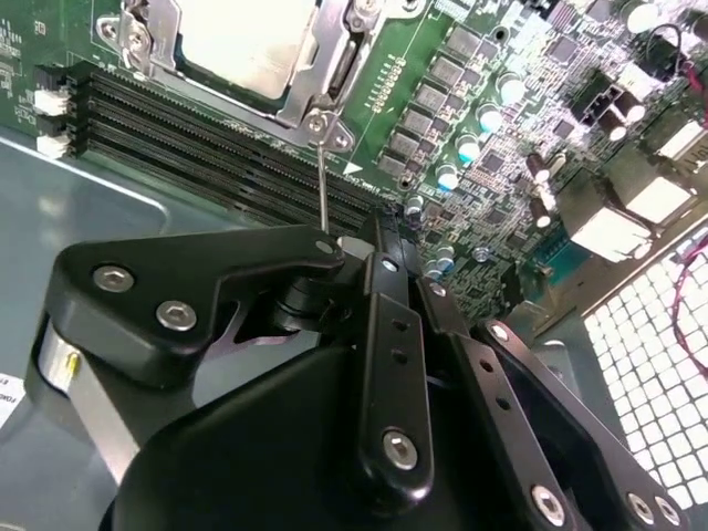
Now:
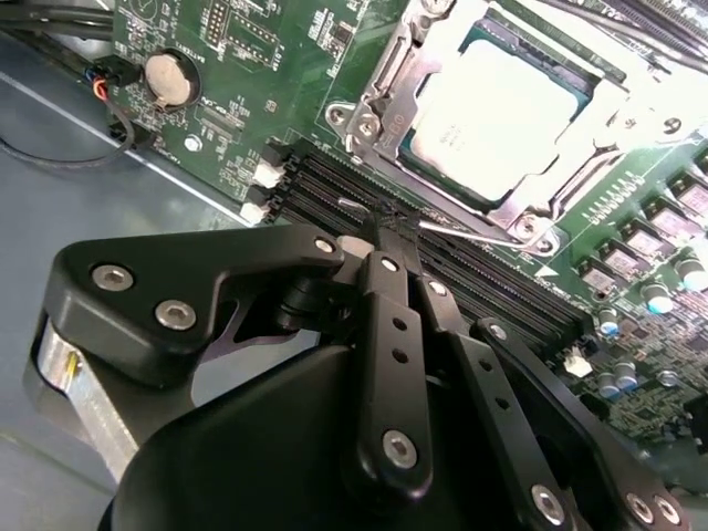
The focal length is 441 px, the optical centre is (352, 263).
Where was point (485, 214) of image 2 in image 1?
[274, 115]
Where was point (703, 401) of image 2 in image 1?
[512, 270]
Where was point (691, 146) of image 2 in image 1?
[433, 21]
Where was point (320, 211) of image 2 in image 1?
[127, 139]
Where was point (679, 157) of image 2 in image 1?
[427, 34]
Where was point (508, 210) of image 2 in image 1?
[293, 108]
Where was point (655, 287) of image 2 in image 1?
[445, 167]
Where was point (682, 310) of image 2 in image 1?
[473, 186]
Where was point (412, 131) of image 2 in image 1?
[179, 36]
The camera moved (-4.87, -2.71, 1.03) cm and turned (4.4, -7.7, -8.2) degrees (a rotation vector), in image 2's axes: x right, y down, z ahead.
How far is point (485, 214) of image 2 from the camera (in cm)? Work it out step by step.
Match in image 1: (274, 115)
Lens distortion: small
Corrected for the turn = (274, 115) rotated by (-4.4, 7.7, 8.2) degrees = (354, 148)
Disparity in x = 354 − 485 = -131 px
Pixels from centre = 354 − 352 = 2 px
Depth = (focal length × move right − pixels from centre × move ahead) / disparity = (441 × (-4.87) − 2 × 1.03) / (-131) = (-2147.67 − 2.06) / (-131) = -2149.73 / (-131) = 16.4 cm
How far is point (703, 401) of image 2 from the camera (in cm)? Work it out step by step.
Match in image 1: (512, 270)
Lens distortion: small
Corrected for the turn = (512, 270) rotated by (-4.4, 7.7, 8.2) degrees = (579, 334)
Disparity in x = 579 − 703 = -124 px
Pixels from centre = 579 − 352 = 227 px
Depth = (focal length × move right − pixels from centre × move ahead) / disparity = (441 × (-4.87) − 227 × 1.03) / (-124) = (-2147.67 − 233.81) / (-124) = -2381.48 / (-124) = 19.2 cm
